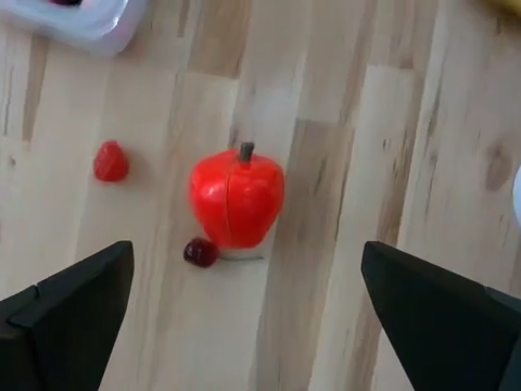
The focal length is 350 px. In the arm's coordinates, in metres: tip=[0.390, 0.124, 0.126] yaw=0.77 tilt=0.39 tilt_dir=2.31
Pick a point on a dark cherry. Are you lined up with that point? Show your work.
Dark cherry: pixel (201, 253)
Where the gripper would land: (239, 237)
Error right in the picture ≈ -0.025 m
Error up in the picture ≈ -0.012 m
Picture right, in the arm's axes = (cos(yaw), sin(yaw)) = (cos(0.77), sin(0.77)) = (0.718, 0.696)
Picture up, in the arm's axes = (-sin(yaw), cos(yaw)) = (-0.696, 0.718)
Move = error right × picture right + error up × picture up = -0.025 × (0.718, 0.696) + (-0.012) × (-0.696, 0.718) = (-0.010, -0.026) m
Target = tip + move = (0.390, 0.124) + (-0.010, -0.026) = (0.380, 0.098) m
Distance to move = √((-0.010)² + (-0.026)²) = 0.028 m
Lined up (within 0.02 m)? 0.028 ≥ 0.02, so no
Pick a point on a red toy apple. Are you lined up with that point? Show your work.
Red toy apple: pixel (237, 178)
Where the gripper would land: (239, 237)
Error right in the picture ≈ -0.002 m
Error up in the picture ≈ 0.034 m
Picture right, in the arm's axes = (cos(yaw), sin(yaw)) = (cos(0.77), sin(0.77)) = (0.718, 0.696)
Picture up, in the arm's axes = (-sin(yaw), cos(yaw)) = (-0.696, 0.718)
Move = error right × picture right + error up × picture up = -0.002 × (0.718, 0.696) + 0.034 × (-0.696, 0.718) = (-0.025, 0.023) m
Target = tip + move = (0.390, 0.124) + (-0.025, 0.023) = (0.365, 0.147) m
Distance to move = √((-0.025)² + 0.023²) = 0.034 m
Lined up (within 0.02 m)? 0.034 ≥ 0.02, so no
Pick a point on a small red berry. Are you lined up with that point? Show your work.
Small red berry: pixel (111, 164)
Where the gripper would land: (239, 237)
Error right in the picture ≈ -0.082 m
Error up in the picture ≈ 0.046 m
Picture right, in the arm's axes = (cos(yaw), sin(yaw)) = (cos(0.77), sin(0.77)) = (0.718, 0.696)
Picture up, in the arm's axes = (-sin(yaw), cos(yaw)) = (-0.696, 0.718)
Move = error right × picture right + error up × picture up = -0.082 × (0.718, 0.696) + 0.046 × (-0.696, 0.718) = (-0.091, -0.024) m
Target = tip + move = (0.390, 0.124) + (-0.091, -0.024) = (0.299, 0.100) m
Distance to move = √((-0.091)² + (-0.024)²) = 0.094 m
Lined up (within 0.02 m)? 0.094 ≥ 0.02, so no
